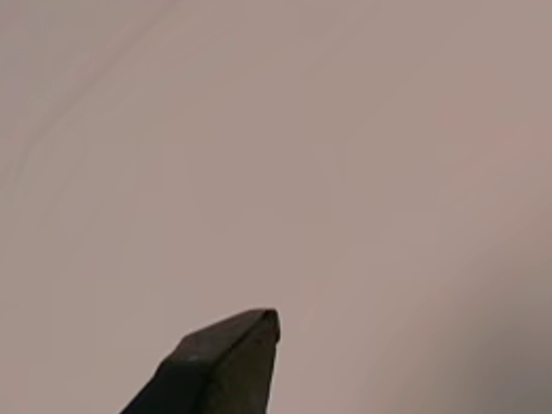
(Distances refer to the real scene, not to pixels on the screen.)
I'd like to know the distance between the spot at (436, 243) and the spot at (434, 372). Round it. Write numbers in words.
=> Four centimetres
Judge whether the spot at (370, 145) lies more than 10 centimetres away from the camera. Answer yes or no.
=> Yes
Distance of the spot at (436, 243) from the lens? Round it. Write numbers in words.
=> Twenty-five centimetres
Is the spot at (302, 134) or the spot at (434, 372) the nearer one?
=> The spot at (434, 372)
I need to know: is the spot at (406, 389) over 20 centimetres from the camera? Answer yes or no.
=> Yes
